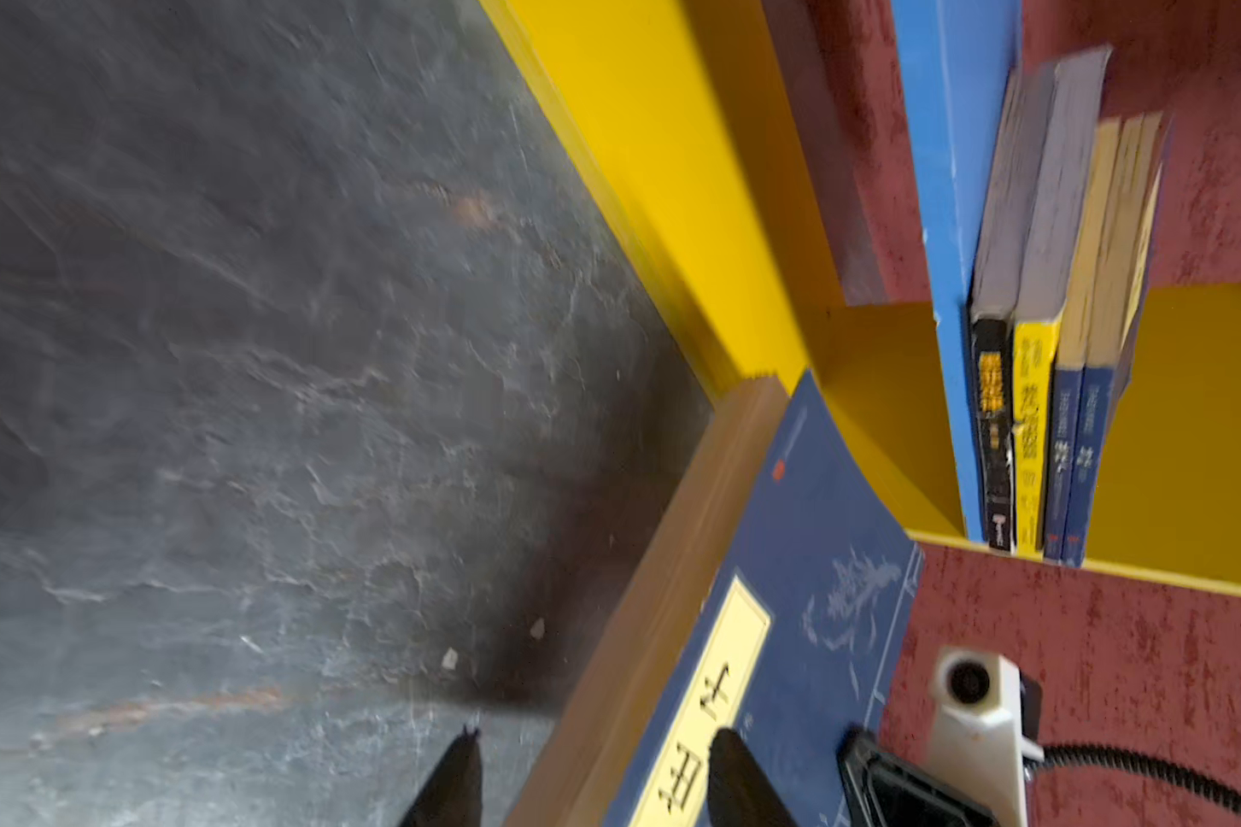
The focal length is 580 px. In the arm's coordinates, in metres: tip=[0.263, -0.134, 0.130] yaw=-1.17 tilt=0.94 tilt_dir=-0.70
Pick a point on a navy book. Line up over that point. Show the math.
Navy book: pixel (787, 664)
Spot straight below the gripper: (271, 595)
Offset right in the picture ≈ 0.134 m
Offset up in the picture ≈ -0.039 m
Picture right, in the arm's axes = (cos(yaw), sin(yaw)) = (cos(-1.17), sin(-1.17)) = (0.390, -0.921)
Picture up, in the arm's axes = (-sin(yaw), cos(yaw)) = (0.921, 0.390)
Move = offset right · picture right + offset up · picture up = 0.134 · (0.390, -0.921) + (-0.039) · (0.921, 0.390) = (0.016, -0.139) m
Goal = tip + move = (0.263, -0.134) + (0.016, -0.139) = (0.279, -0.273) m
Distance to move = √(0.016² + (-0.139)²) = 0.140 m
Lined up to begin with (within 0.02 m)? 0.140 ≥ 0.02, so no
